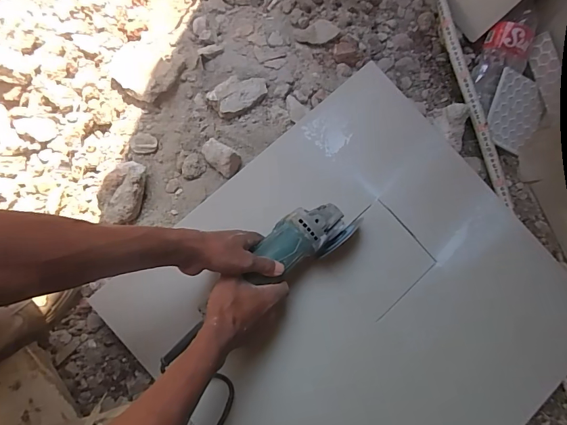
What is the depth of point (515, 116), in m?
0.68
